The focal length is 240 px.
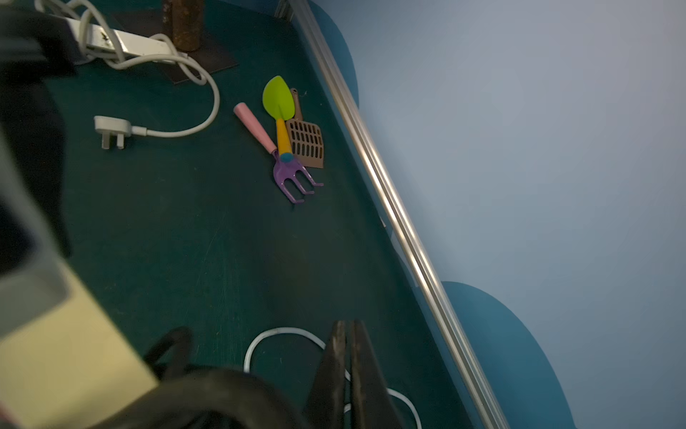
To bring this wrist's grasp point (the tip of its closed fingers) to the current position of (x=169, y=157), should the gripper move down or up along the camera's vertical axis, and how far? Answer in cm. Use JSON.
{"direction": "up", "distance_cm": 11.4}

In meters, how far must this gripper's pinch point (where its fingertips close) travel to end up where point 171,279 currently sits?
0.320

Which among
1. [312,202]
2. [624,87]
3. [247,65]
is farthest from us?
[247,65]

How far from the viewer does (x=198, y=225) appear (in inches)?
14.13

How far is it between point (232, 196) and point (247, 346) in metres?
0.215

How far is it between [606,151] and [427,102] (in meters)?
0.265

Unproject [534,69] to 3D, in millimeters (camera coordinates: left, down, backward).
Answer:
(-271, -174, -341)

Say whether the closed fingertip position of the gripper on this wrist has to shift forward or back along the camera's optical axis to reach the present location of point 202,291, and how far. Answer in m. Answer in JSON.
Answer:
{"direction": "forward", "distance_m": 0.234}

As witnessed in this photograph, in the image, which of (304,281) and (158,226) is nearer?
(158,226)

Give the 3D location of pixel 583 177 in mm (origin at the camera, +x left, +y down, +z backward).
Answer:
(-325, -30, -325)

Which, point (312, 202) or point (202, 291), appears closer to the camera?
point (202, 291)

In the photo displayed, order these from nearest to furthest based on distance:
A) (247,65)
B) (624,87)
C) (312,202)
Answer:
1. (624,87)
2. (312,202)
3. (247,65)

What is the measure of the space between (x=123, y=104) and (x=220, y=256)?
26.2 cm

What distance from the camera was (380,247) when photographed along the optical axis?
54.8 centimetres

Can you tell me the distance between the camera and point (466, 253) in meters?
0.463

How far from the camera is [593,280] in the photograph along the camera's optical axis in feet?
1.099

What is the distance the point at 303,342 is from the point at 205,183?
0.283 meters

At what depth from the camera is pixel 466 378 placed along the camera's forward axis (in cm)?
43.6

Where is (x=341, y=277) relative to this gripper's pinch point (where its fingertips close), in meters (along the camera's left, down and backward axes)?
(0.005, 0.085, -0.364)

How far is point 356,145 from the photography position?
0.536 metres

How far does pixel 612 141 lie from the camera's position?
0.979 ft

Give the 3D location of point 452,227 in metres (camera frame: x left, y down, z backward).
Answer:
(-0.216, 0.049, -0.475)

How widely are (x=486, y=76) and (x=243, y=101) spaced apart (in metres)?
0.449

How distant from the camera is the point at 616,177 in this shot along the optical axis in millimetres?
302

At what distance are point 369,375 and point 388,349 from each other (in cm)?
44.6

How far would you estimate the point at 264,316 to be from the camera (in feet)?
1.182

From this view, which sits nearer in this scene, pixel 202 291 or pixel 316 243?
pixel 202 291
